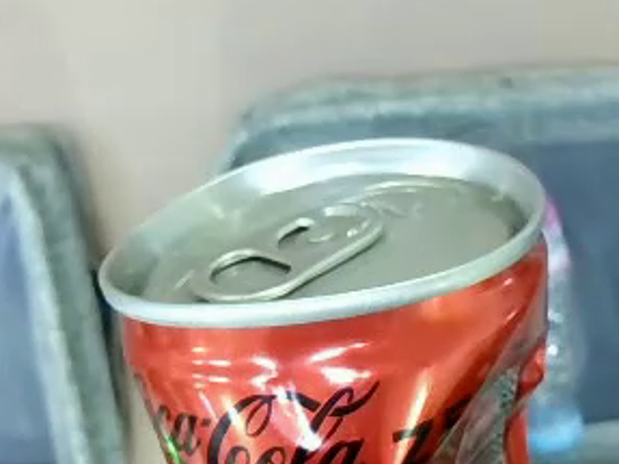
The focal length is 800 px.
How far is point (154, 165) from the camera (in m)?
0.396
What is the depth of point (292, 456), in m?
0.100
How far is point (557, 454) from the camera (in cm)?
42.6
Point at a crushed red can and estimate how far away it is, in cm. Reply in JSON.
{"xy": [333, 311], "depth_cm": 9.6}
